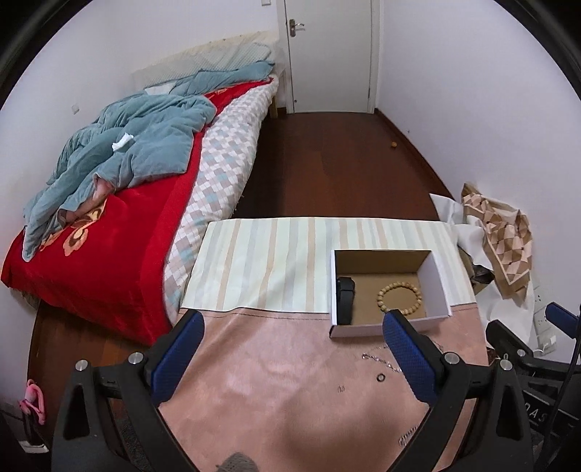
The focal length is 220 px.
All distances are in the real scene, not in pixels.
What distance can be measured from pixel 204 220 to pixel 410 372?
487mm

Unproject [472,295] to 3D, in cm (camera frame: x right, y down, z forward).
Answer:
(36.5, 9.8, 33.4)

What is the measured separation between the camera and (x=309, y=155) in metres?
1.465

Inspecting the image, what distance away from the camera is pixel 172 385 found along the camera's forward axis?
68mm

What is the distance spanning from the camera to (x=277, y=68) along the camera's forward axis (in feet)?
5.002

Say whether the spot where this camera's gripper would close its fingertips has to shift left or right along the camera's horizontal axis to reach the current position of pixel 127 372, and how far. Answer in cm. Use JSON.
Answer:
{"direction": "left", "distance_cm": 5.8}

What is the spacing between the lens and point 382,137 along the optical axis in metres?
1.637

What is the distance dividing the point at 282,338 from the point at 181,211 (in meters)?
0.354

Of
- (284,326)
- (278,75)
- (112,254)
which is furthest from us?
(278,75)

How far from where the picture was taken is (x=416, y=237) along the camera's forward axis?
430mm

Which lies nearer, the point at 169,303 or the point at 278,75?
the point at 169,303

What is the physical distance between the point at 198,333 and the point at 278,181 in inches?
50.19

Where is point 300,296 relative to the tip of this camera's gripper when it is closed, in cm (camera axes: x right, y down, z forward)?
(1.4, 5.0, 23.9)

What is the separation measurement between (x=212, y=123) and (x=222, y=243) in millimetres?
637

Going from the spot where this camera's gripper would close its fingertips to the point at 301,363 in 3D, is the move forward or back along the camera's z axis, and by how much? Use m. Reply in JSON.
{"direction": "forward", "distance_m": 0.172}

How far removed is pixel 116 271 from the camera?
0.356 metres

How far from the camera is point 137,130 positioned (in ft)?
2.100

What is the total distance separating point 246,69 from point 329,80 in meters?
0.858

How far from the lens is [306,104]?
195.9 cm

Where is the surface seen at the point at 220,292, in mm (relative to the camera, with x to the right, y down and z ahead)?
(-129, 84, 383)

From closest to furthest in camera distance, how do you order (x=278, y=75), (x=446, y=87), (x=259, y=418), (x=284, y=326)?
(x=259, y=418)
(x=284, y=326)
(x=446, y=87)
(x=278, y=75)

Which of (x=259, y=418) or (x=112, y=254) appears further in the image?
(x=112, y=254)

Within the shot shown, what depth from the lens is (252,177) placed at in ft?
4.414

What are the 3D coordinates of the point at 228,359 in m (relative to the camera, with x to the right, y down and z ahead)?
(-0.100, 0.178, 0.307)

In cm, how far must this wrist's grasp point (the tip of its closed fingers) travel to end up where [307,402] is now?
23.5

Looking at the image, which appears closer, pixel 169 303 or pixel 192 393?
pixel 192 393

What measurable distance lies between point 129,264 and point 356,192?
114.2cm
